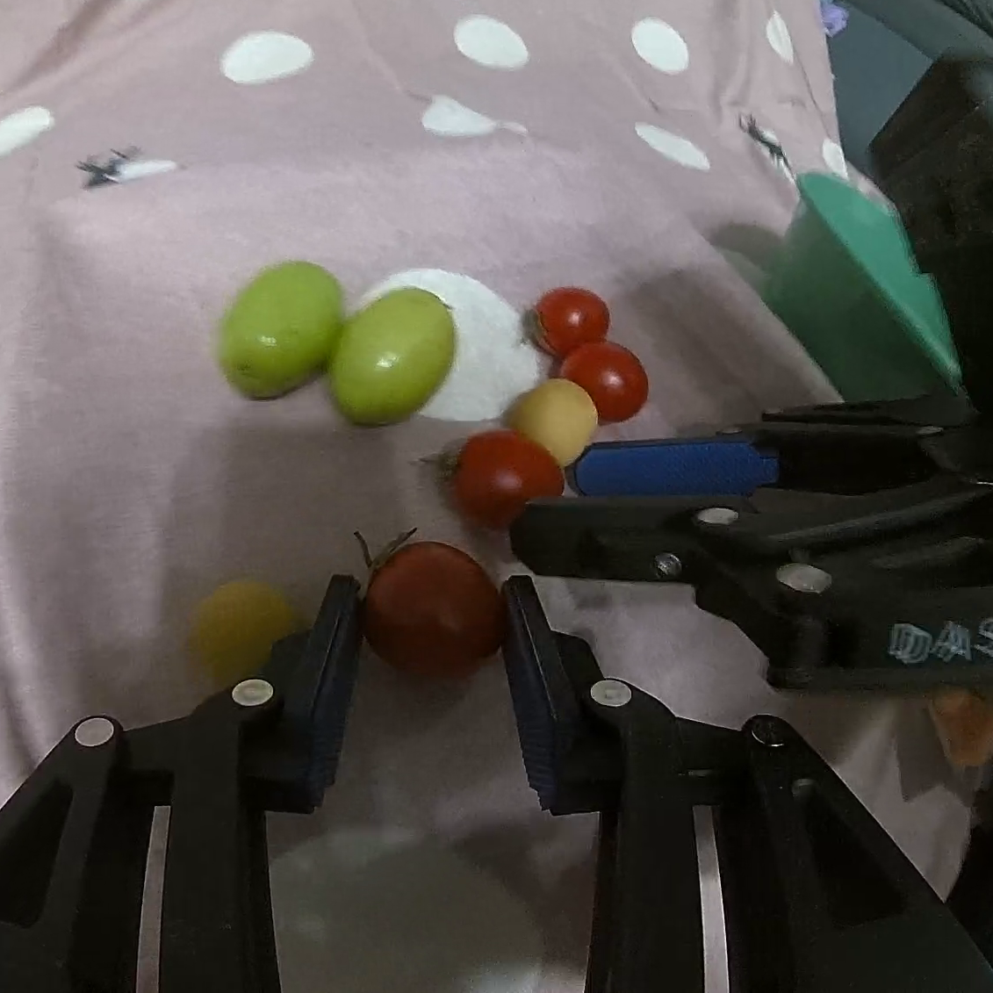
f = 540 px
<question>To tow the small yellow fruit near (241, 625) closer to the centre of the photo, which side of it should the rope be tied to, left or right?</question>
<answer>right</answer>
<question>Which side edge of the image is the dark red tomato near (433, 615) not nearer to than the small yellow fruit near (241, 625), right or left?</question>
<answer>left</answer>
